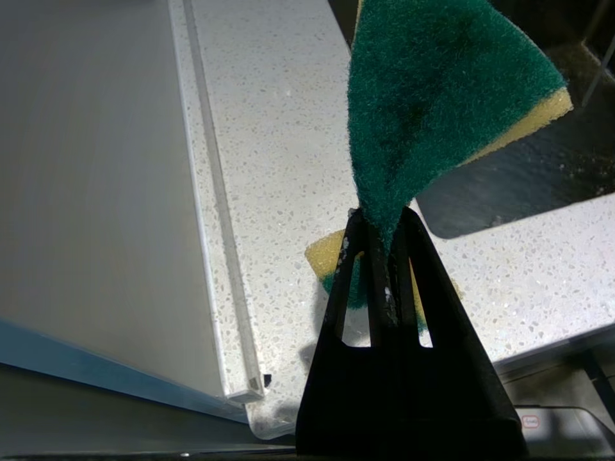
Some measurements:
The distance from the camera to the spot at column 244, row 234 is 14.5 in.
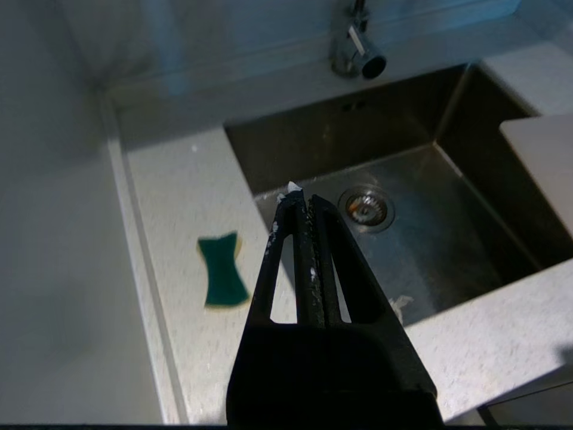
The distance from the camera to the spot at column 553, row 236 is 27.7 in.
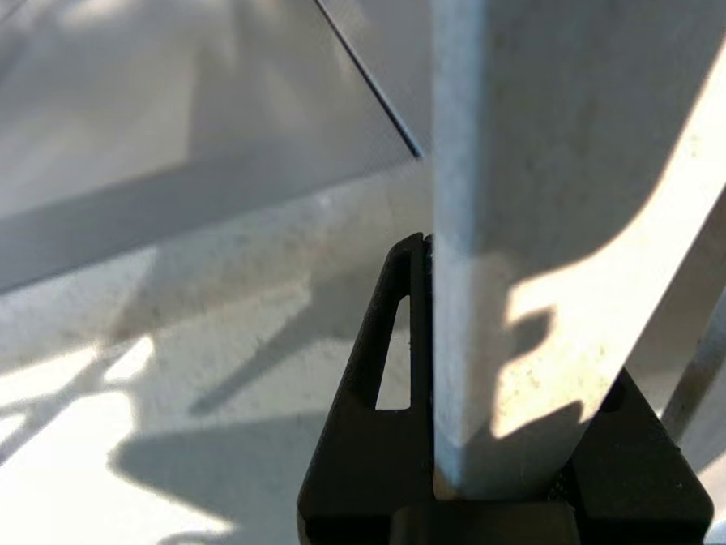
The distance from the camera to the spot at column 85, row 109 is 13.4 in.
